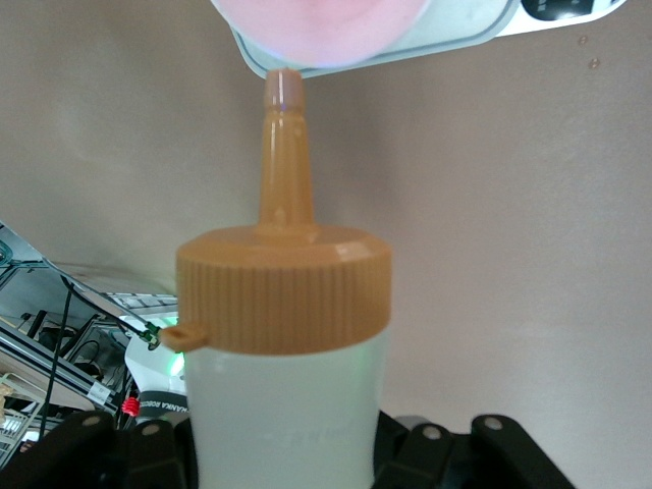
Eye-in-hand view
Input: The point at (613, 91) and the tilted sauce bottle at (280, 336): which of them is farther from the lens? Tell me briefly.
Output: That would be the point at (613, 91).
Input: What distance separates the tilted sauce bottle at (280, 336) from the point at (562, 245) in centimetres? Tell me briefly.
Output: Best guess: 32.3 centimeters.
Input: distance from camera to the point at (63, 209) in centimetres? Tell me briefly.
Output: About 45.1 centimeters.
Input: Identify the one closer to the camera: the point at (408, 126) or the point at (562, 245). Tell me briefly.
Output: It's the point at (408, 126).
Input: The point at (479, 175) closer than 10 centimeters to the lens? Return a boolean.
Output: False
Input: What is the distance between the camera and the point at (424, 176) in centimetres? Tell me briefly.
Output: 31.0 centimeters or so.
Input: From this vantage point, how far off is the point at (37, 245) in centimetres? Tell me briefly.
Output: Depth: 52.9 centimeters.
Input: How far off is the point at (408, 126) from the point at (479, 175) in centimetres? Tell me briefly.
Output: My estimate is 6.8 centimeters.
